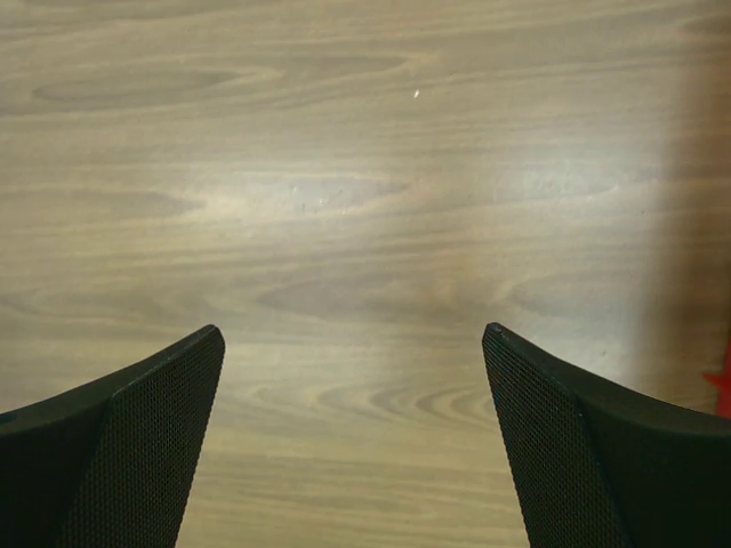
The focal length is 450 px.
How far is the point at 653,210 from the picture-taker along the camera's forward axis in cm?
24.5

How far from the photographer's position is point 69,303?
0.33 meters

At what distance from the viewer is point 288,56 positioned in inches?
10.78

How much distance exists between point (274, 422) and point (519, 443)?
0.730ft

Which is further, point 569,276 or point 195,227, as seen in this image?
point 195,227

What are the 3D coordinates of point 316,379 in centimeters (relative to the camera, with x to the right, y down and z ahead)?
(-3.4, 6.8, 29.5)

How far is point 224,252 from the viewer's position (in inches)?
11.72

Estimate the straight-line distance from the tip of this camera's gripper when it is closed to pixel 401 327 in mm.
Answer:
134

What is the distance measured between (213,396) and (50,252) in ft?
0.87

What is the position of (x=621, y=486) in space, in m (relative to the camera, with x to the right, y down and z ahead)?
(0.039, 0.032, 0.068)

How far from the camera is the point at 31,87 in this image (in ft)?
1.02

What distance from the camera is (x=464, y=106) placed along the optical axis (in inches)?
10.15

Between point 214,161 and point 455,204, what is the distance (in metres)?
0.16

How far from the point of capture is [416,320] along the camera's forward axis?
0.28m

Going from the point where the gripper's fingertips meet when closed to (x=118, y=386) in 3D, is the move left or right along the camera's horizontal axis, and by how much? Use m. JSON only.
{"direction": "left", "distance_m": 0.047}

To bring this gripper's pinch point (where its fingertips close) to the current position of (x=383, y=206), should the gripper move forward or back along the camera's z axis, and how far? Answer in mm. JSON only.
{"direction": "forward", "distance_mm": 125}

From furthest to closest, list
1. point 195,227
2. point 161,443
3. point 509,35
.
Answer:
point 195,227 → point 509,35 → point 161,443

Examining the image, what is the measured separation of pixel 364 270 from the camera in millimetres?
280

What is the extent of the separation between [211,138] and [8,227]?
178 millimetres

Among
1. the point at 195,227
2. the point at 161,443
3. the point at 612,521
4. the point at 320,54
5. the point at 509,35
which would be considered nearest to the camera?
the point at 612,521

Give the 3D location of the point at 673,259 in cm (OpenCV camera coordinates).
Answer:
(16.9, -0.9, 24.6)

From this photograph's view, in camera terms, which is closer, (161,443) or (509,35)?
(161,443)

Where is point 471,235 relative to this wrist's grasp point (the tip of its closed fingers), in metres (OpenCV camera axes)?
(0.067, -0.044, 0.117)

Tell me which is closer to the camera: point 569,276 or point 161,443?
point 161,443

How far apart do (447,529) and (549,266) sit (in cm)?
18.2

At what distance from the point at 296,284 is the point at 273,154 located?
0.08 m

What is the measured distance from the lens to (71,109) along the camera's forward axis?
12.09 inches
